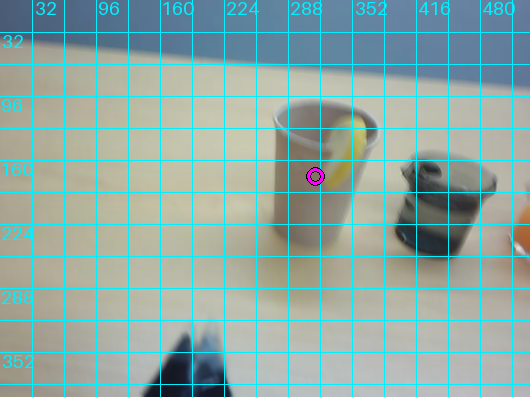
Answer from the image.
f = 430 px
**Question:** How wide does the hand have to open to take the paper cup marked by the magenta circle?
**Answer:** ~5.9 centimeters

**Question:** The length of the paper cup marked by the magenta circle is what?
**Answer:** ~10.9 centimeters

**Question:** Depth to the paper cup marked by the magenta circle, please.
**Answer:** ~27.8 centimeters

